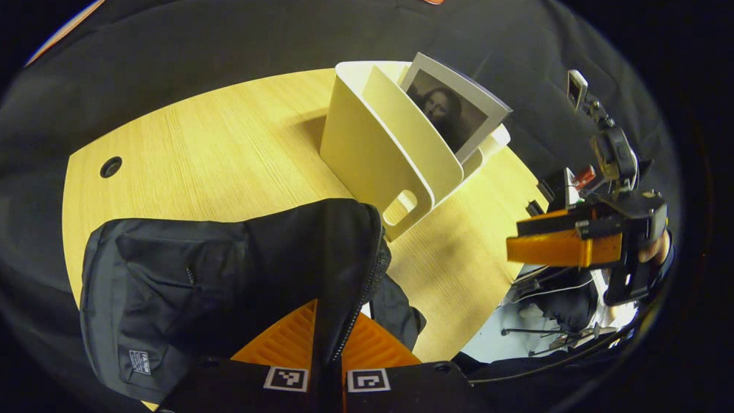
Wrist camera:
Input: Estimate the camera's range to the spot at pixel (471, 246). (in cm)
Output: 41.3 cm
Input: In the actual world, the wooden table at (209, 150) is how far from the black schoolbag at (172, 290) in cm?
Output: 28.2 cm
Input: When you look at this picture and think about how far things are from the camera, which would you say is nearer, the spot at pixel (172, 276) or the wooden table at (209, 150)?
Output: the spot at pixel (172, 276)
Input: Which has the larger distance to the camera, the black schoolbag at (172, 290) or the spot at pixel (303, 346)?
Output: the black schoolbag at (172, 290)
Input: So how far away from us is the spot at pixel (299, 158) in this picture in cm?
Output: 39.3 cm
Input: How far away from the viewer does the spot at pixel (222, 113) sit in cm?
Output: 39.2 cm
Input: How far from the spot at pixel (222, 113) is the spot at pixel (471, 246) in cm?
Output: 58.6 cm
